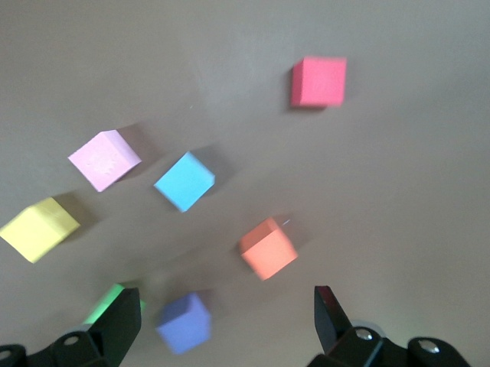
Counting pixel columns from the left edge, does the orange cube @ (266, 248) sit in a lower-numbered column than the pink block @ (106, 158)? no
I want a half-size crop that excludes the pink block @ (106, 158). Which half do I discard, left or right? left
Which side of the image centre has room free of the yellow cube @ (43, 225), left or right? right
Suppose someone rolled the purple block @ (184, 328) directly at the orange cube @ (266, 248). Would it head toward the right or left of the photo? right
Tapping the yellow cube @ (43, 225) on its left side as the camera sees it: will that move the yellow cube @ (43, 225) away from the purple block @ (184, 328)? no
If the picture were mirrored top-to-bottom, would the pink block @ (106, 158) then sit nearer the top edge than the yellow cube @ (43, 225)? no
